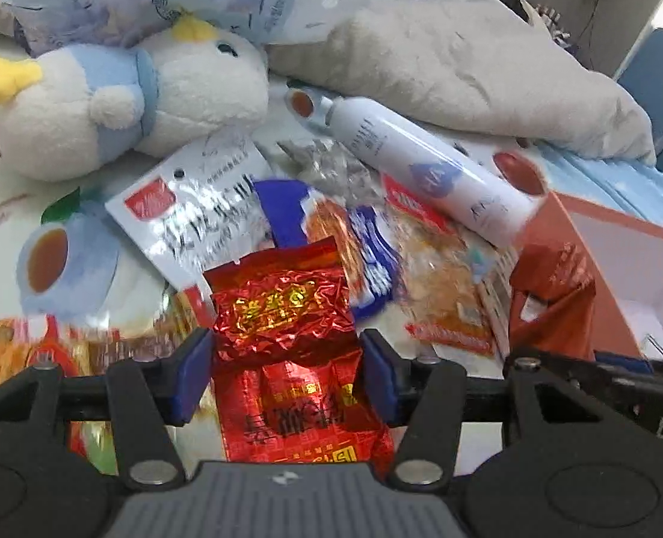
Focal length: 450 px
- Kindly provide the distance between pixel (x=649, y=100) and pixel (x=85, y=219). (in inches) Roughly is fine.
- About 80 inches.
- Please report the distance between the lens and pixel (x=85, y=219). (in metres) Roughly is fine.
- About 0.29 metres.
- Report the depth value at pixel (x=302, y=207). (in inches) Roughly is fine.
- About 13 inches.
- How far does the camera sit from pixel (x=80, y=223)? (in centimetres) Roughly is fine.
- About 28 centimetres.
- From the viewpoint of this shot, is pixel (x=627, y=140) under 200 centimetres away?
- Yes.
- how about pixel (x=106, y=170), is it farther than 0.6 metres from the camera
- No.
